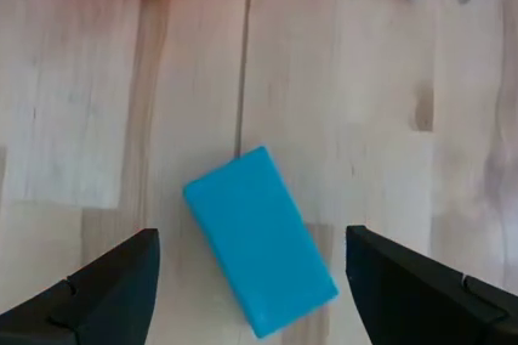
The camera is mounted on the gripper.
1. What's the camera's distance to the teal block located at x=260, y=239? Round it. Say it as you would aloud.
fourteen centimetres
